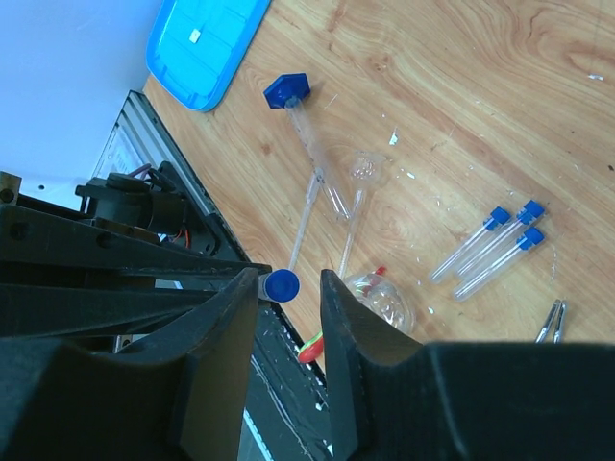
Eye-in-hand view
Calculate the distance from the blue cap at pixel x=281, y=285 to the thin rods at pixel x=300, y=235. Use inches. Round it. about 11 inches
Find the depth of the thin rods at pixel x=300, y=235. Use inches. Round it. about 17 inches
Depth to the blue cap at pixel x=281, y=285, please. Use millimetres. about 144 millimetres
